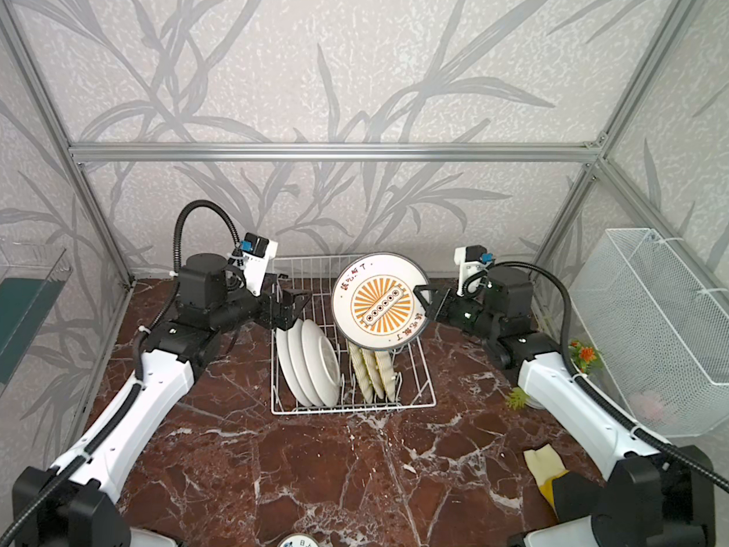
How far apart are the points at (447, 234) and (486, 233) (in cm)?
10.8
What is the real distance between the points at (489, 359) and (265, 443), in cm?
50.6
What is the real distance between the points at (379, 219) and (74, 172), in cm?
74.6
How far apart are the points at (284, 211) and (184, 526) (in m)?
0.757
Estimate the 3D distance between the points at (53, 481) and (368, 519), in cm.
59.8
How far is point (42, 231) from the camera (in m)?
0.910
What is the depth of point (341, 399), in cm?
95.1
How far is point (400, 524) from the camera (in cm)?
81.9
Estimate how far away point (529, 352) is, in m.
0.600
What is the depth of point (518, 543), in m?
0.675
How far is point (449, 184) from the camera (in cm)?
106.0
